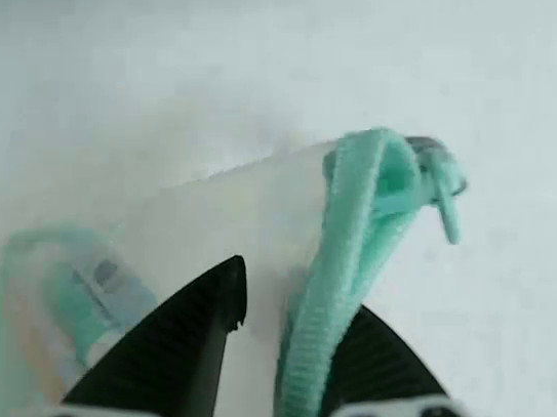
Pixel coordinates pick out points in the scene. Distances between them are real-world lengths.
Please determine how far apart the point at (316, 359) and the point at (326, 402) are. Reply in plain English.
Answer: In the real scene, the point at (316, 359) and the point at (326, 402) are separated by 1 cm, point to point.
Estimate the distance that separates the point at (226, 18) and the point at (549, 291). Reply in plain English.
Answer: The distance separating the point at (226, 18) and the point at (549, 291) is roughly 20 cm.
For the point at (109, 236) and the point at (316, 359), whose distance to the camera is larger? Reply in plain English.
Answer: Depth comparison of the point at (109, 236) and the point at (316, 359): the farther is the point at (109, 236).
